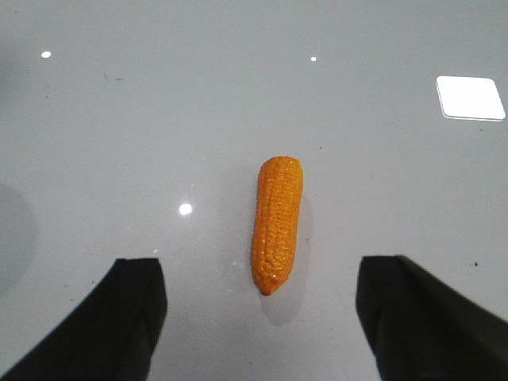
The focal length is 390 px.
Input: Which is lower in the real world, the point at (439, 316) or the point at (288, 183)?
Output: The point at (288, 183)
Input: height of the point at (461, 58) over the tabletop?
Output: ~0 millimetres
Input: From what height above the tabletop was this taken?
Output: ~337 millimetres
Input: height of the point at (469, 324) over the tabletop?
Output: ~257 millimetres
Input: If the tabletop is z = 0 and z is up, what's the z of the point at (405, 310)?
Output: ~248 millimetres
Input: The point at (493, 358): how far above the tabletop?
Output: ~263 millimetres
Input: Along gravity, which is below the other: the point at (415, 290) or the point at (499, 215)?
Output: The point at (499, 215)
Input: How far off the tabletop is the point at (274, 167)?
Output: ~44 millimetres
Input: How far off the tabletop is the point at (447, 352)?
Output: ~255 millimetres
